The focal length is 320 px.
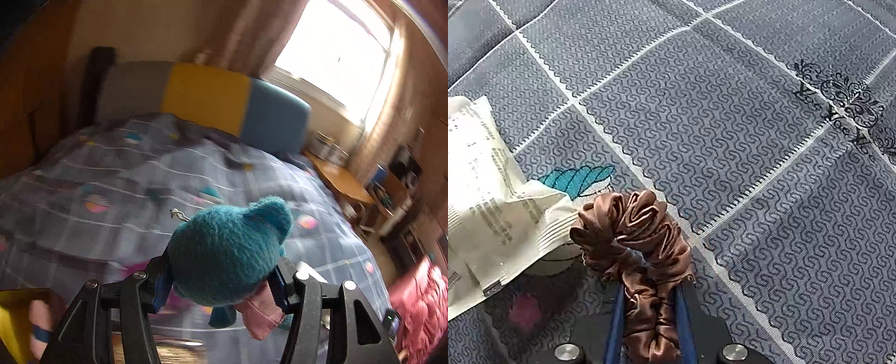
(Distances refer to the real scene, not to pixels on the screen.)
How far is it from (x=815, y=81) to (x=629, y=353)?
16.8cm

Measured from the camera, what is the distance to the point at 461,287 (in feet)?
0.361

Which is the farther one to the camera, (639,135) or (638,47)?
(638,47)

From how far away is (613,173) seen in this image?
0.505ft

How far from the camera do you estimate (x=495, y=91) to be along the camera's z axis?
189 mm

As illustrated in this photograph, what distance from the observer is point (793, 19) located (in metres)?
0.188

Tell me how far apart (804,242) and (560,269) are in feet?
0.363

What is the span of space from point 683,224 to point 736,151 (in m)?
0.045

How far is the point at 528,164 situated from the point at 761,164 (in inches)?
4.79

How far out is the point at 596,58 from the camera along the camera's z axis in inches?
7.37

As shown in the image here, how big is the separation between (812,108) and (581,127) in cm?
12.6

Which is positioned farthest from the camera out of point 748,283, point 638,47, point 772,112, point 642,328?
point 638,47

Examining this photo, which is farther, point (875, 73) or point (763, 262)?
point (875, 73)

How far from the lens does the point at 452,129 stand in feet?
0.449

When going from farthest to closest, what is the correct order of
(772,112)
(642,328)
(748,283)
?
(772,112)
(748,283)
(642,328)

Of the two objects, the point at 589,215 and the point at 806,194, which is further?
the point at 806,194

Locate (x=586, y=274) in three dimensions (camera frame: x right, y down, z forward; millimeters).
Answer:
(-38, 41, 135)

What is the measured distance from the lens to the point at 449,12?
0.225 m

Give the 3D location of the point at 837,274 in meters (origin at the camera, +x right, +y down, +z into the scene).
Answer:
(0.074, 0.039, 0.122)

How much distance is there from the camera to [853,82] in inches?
6.44

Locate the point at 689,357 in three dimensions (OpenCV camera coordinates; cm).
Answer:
(0.5, 4.6, 7.5)

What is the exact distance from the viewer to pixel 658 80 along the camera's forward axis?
175 millimetres

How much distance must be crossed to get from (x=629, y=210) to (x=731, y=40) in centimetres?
13.2
